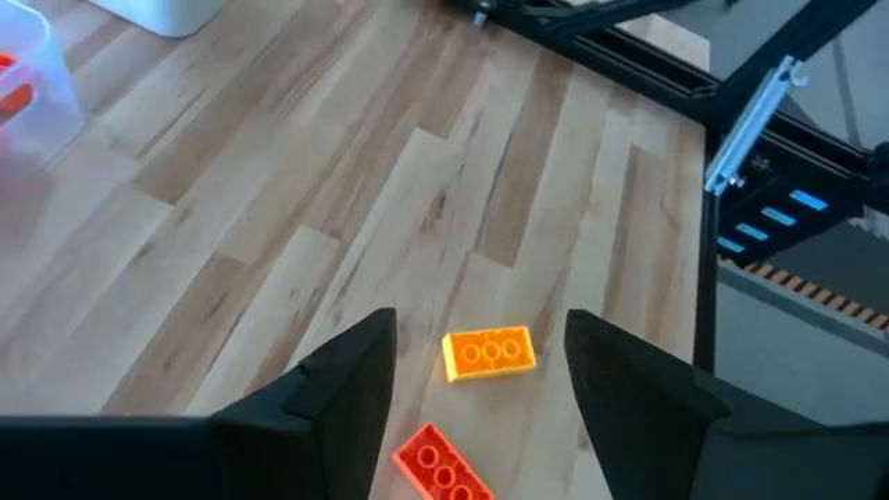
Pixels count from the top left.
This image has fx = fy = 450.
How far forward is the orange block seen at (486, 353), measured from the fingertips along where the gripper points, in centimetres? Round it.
19 centimetres
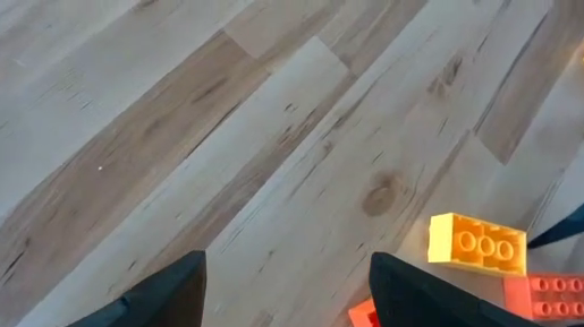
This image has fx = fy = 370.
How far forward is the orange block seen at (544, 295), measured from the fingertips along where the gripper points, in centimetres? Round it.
12 centimetres
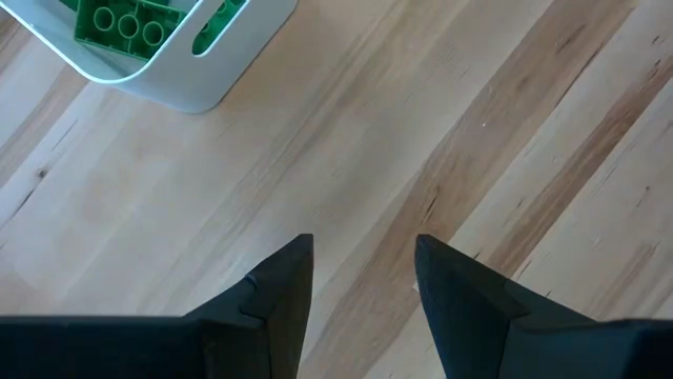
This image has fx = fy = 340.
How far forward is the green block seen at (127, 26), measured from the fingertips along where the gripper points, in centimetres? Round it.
12 centimetres
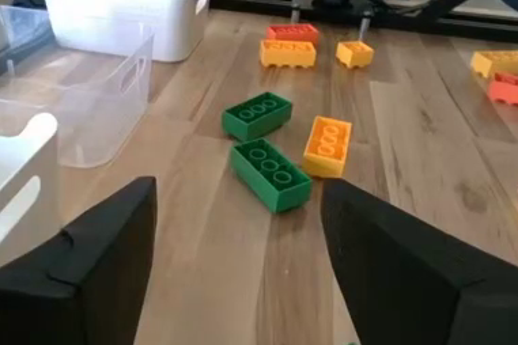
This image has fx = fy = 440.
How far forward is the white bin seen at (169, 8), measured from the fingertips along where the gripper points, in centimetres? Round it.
42 centimetres
